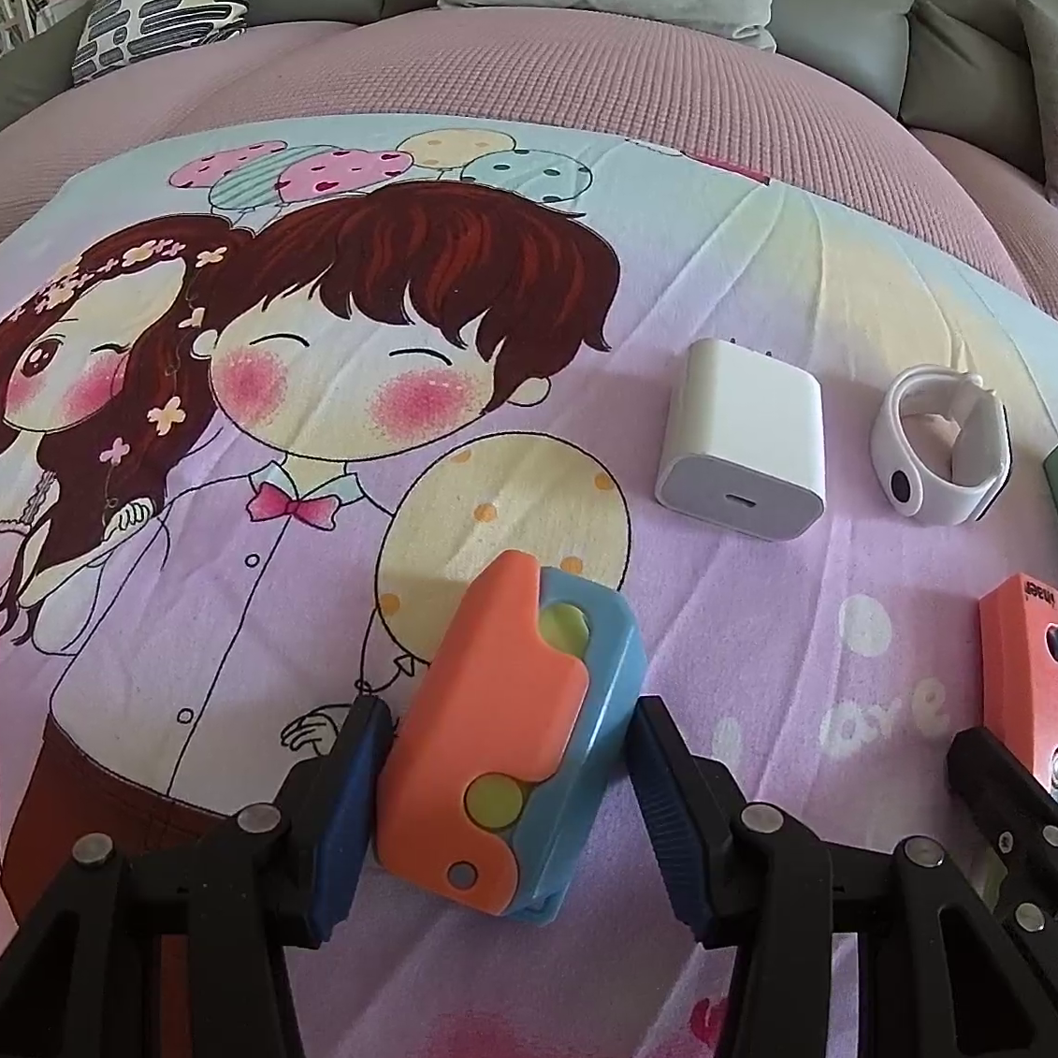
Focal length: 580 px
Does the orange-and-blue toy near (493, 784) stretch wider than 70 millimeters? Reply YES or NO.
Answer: NO
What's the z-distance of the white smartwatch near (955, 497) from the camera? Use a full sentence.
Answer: The z-distance from the camera to the white smartwatch near (955, 497) is 0.129 meters.
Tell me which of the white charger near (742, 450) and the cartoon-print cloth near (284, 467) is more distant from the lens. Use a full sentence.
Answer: Of the white charger near (742, 450) and the cartoon-print cloth near (284, 467), the one with the larger depth is the cartoon-print cloth.
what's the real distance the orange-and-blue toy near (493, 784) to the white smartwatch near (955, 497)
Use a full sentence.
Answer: The actual distance between the orange-and-blue toy near (493, 784) and the white smartwatch near (955, 497) is close to 0.149 meters.
